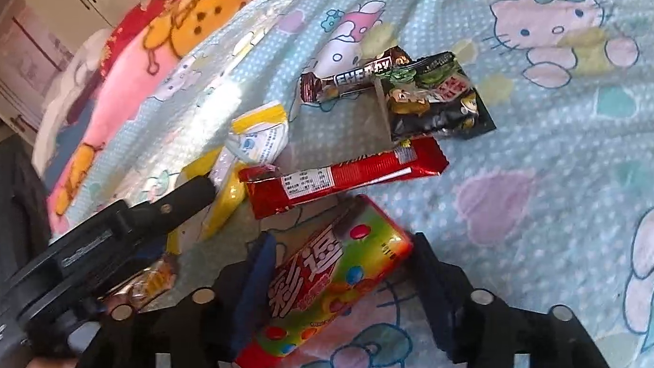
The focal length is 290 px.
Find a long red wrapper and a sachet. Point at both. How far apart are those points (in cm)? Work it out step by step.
Long red wrapper: at (345, 179), depth ≈ 12.7 cm
Sachet: at (155, 279), depth ≈ 17.0 cm
Offset in the image plane ≈ 15.8 cm
Depth offset = 17.0 - 12.7 = 4.3 cm
Total distance = sqrt(offset in the image plane^2 + depth offset^2) = sqrt(15.8^2 + 4.3^2) = 16.4 cm
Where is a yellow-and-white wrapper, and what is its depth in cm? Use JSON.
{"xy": [260, 141], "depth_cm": 16.6}
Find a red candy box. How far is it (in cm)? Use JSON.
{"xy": [331, 284], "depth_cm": 10.1}
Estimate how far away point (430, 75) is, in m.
0.142
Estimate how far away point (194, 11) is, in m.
0.374
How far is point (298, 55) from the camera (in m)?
0.233
